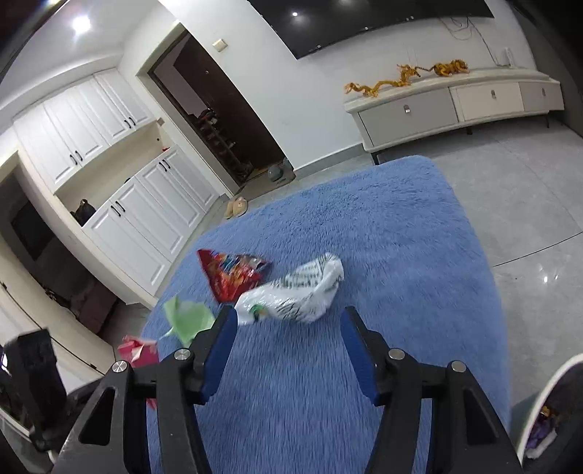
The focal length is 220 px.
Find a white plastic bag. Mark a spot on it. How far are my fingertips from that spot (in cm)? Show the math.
Where the fingertips would meet: at (289, 315), depth ≈ 12.9 cm
White plastic bag: at (304, 293), depth ≈ 18.2 cm
Forward = object depth - fingertip depth = 18.2 - 12.9 = 5.3 cm
Right of the fingertips ≈ 1.3 cm
Down from the fingertips ≈ -0.4 cm
Total distance = sqrt(forward^2 + right^2 + down^2) = sqrt(5.3^2 + 1.3^2 + (-0.4)^2) = 5.5 cm
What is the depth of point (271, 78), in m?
1.156
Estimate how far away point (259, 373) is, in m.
0.190
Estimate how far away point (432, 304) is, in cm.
14.4
